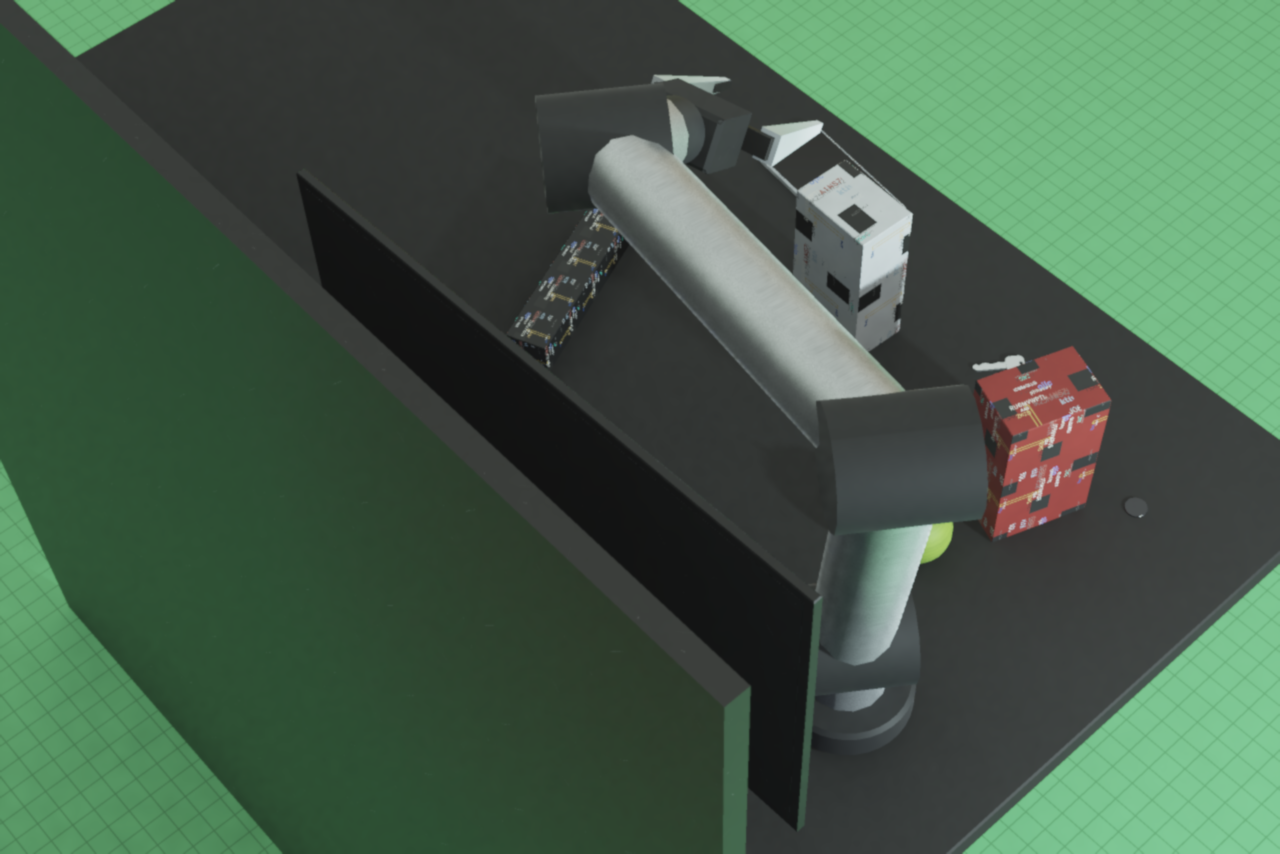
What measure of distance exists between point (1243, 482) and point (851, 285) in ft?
1.34

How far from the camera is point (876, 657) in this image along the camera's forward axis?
67.32 inches

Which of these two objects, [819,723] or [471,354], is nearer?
[471,354]

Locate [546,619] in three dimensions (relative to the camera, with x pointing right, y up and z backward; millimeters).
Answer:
(-59, -121, -1316)

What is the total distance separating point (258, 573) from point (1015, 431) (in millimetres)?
683

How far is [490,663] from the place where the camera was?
1470 mm

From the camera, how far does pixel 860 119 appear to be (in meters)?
3.50

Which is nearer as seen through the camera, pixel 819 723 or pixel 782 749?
pixel 782 749

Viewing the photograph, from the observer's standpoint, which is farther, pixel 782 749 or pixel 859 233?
pixel 859 233

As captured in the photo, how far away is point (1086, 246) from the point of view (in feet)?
10.89

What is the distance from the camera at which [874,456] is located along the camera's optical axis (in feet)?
4.50

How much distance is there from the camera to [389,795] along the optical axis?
6.547ft

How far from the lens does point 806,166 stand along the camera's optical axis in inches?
86.75

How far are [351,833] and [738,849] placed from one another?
40.36 inches

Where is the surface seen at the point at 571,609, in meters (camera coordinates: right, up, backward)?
(-0.041, -0.110, -1.267)

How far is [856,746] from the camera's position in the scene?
5.854ft

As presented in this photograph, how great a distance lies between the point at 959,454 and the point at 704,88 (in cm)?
59.7
